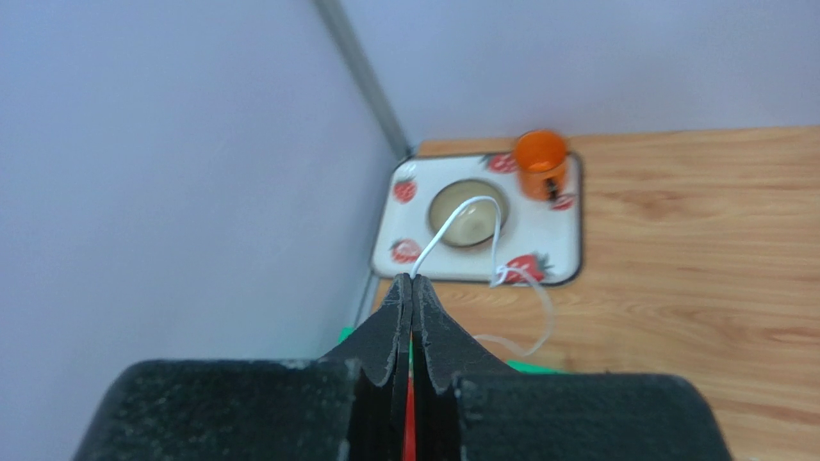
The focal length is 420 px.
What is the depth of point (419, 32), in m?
0.653
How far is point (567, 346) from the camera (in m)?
0.579
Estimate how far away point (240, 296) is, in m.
0.518
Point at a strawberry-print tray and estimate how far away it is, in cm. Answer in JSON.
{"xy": [539, 241], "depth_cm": 67.0}
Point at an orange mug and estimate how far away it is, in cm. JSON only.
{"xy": [539, 152], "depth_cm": 69.0}
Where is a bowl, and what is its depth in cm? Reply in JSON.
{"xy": [471, 229], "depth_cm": 70.5}
